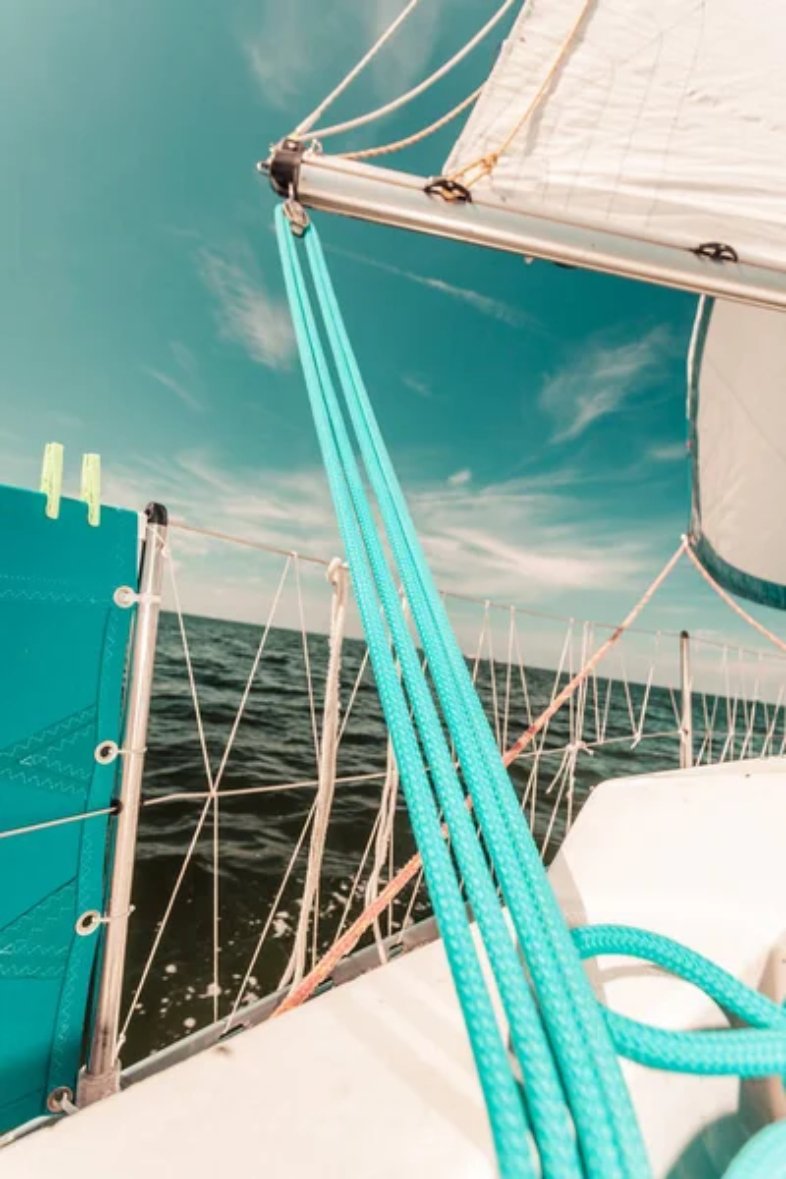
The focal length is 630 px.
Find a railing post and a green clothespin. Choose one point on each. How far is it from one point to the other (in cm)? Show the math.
Railing post: at (130, 810), depth ≈ 66.4 cm
Green clothespin: at (52, 478), depth ≈ 60.3 cm
Difference across the image ≈ 34.1 cm
Depth difference = 66.4 - 60.3 = 6.1 cm
Distance = sqrt(difference across the image^2 + depth difference^2) = sqrt(34.1^2 + 6.1^2) = 34.6 cm
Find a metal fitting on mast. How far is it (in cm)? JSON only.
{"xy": [287, 181], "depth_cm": 92.5}
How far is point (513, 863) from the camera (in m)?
0.40
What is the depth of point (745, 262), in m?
0.92
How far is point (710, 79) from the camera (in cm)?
94.3
